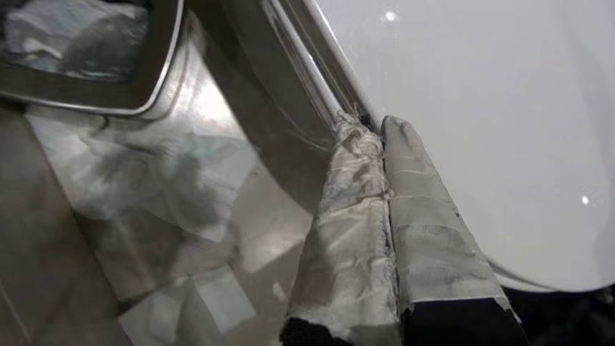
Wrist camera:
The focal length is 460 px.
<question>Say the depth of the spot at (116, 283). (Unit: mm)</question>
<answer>I'd say 733 millimetres.</answer>
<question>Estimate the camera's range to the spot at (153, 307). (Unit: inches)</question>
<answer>Close to 29.2 inches.</answer>
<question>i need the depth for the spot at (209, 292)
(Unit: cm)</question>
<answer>Somewhere near 76.4 centimetres.</answer>
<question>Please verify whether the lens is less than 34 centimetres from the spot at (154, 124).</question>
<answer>no</answer>
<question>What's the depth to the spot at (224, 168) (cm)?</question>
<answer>74.8 centimetres or so.</answer>
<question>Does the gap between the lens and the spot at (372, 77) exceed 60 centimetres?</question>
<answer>no</answer>
